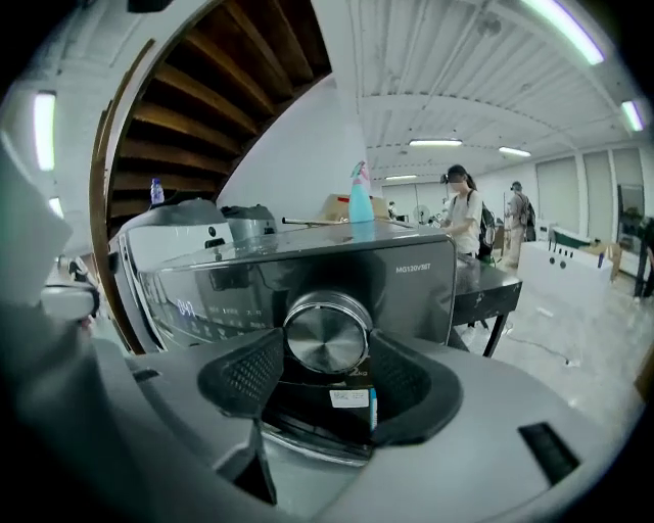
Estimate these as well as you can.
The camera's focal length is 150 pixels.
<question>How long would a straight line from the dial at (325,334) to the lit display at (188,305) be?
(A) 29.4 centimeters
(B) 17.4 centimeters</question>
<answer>B</answer>
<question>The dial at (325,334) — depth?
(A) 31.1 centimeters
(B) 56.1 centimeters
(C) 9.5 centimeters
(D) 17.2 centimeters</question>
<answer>C</answer>
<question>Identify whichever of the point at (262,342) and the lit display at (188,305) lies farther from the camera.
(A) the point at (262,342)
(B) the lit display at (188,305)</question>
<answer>B</answer>
